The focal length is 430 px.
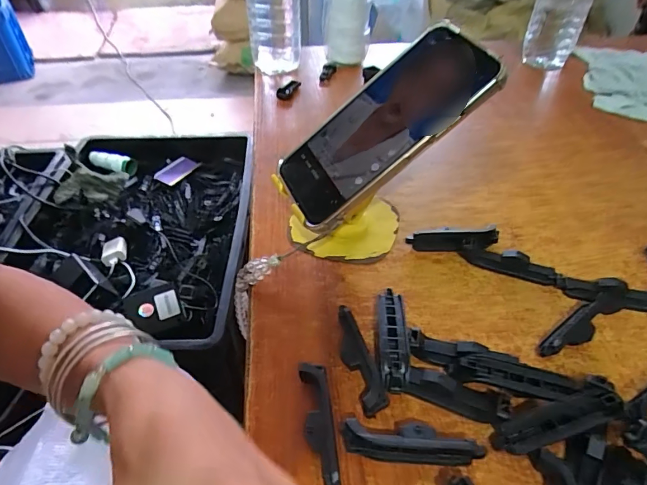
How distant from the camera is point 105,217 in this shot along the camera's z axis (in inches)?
34.53

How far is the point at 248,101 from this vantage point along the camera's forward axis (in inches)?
70.60

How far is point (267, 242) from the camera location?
37.0cm

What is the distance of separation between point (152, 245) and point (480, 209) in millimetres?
650

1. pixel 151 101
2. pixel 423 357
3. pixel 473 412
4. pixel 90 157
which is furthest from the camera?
pixel 151 101

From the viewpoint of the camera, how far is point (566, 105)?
552 millimetres

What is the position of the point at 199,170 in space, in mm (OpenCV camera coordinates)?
(-294, -170, 1016)

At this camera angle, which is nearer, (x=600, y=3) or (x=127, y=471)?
(x=127, y=471)

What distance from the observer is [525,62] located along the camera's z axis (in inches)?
25.76

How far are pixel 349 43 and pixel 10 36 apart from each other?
2.058 metres

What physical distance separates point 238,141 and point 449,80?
793 millimetres

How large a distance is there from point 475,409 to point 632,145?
0.408 meters

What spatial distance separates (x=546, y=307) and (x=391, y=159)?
15.9cm

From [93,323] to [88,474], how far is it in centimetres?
20.4

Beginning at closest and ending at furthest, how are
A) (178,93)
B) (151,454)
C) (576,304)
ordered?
1. (151,454)
2. (576,304)
3. (178,93)

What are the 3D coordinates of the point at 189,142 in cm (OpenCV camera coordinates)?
(-32.3, -24.0, 103.3)

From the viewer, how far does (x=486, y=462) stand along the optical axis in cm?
23.8

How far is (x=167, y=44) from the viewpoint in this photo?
7.556ft

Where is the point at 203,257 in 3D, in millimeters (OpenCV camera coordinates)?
(-226, 28, 807)

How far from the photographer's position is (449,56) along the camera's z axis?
290 mm

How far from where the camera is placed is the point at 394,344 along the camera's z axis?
0.276 metres

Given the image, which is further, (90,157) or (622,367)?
(90,157)

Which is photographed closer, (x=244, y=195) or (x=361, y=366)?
(x=361, y=366)
